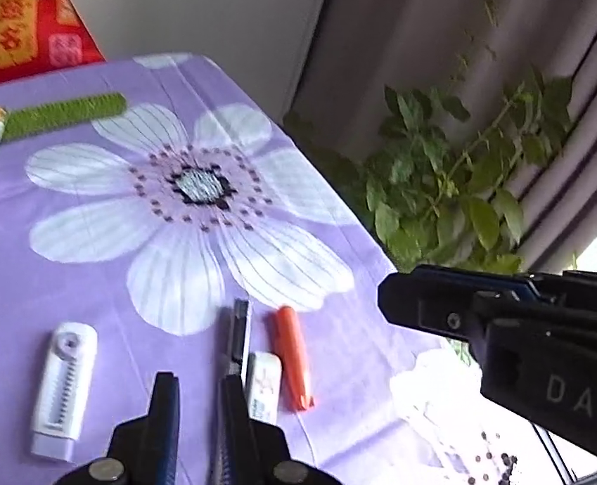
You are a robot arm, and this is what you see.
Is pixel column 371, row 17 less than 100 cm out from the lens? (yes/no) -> Yes.
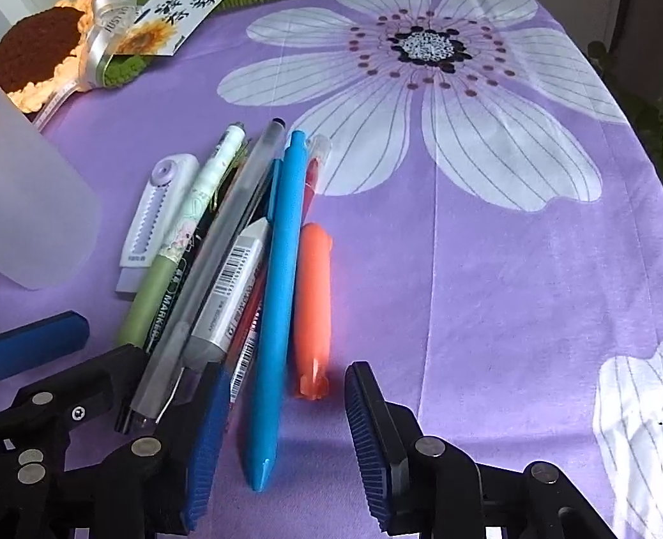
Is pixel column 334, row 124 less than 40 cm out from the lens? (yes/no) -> Yes.
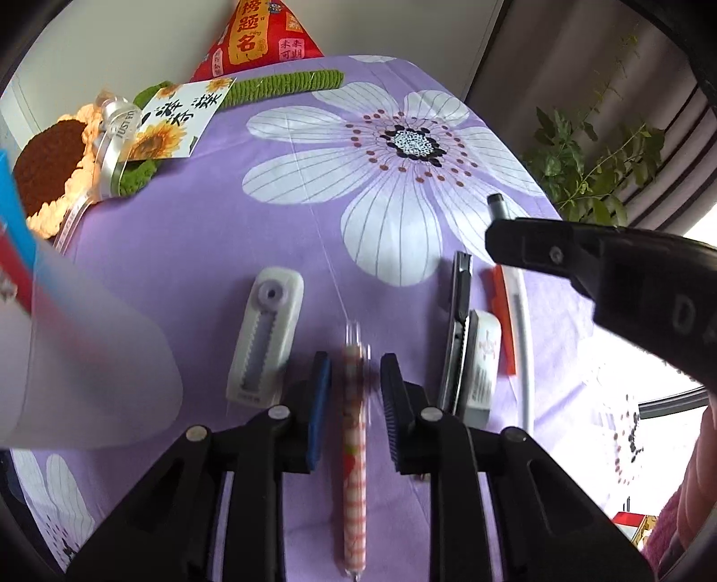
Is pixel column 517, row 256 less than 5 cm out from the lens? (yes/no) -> No.
